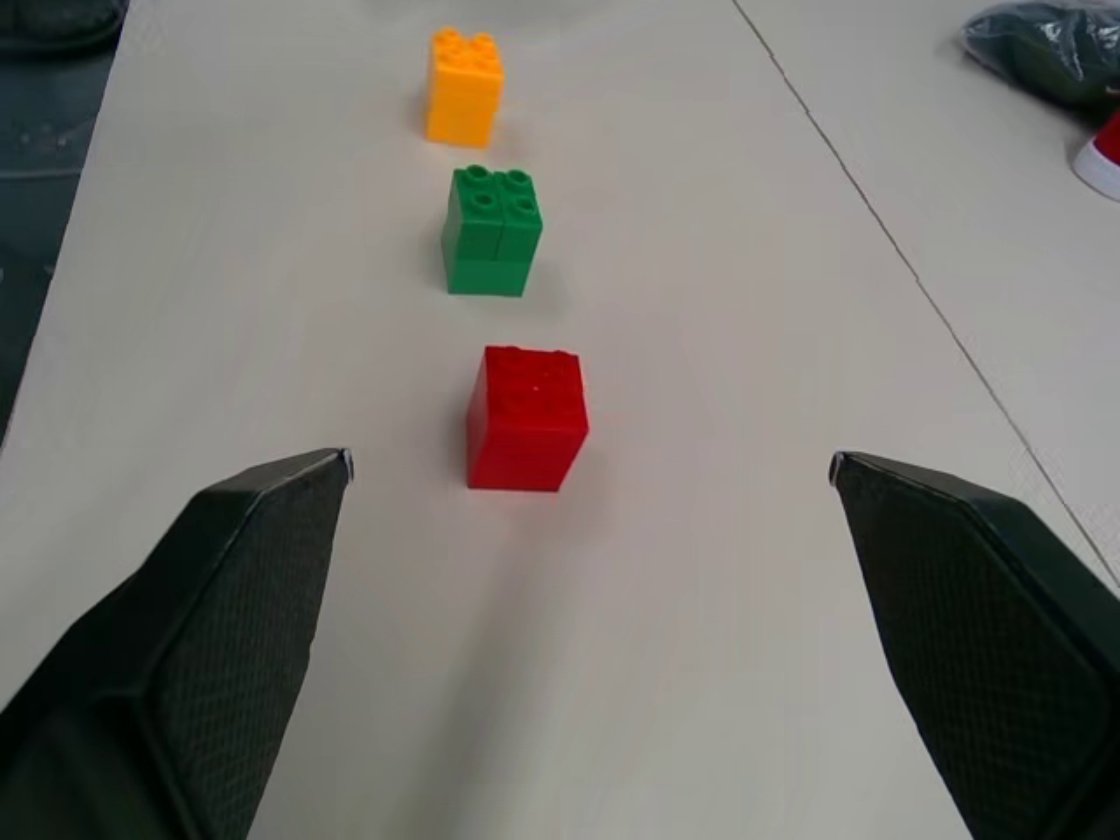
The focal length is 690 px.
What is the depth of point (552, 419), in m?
0.204
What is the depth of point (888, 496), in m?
0.086
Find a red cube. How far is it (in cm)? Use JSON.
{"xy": [527, 419], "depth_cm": 20.2}
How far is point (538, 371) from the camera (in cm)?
21.2
